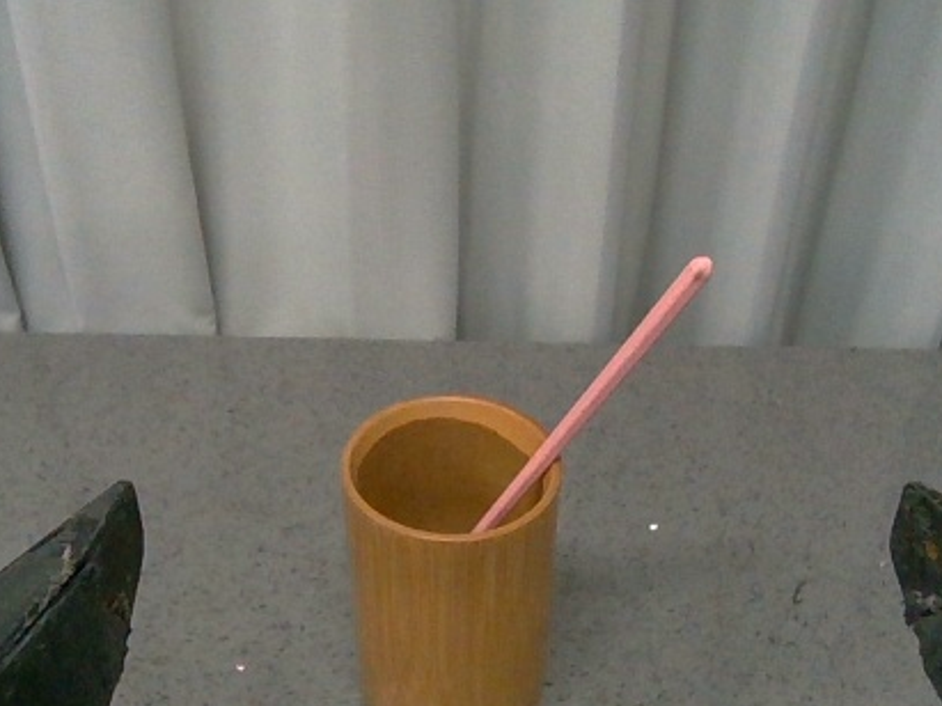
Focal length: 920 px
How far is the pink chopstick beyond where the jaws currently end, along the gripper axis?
0.186 metres.
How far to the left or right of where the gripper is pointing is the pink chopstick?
Right: 0.079 metres.
